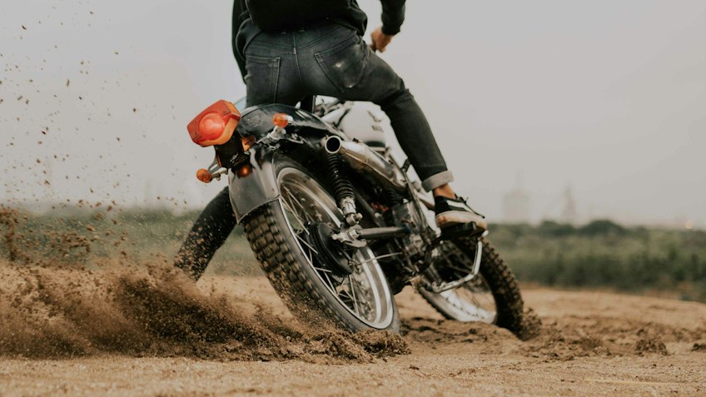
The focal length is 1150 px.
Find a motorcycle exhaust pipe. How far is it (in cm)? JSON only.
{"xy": [365, 160], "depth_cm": 418.3}
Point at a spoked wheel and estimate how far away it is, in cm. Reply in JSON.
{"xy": [318, 257], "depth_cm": 393.7}
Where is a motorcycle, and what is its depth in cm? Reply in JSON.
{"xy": [348, 220], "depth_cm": 399.4}
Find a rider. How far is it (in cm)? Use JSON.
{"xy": [331, 75], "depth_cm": 404.9}
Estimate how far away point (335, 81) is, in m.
4.059
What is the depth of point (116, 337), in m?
3.717
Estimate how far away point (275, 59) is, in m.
4.083
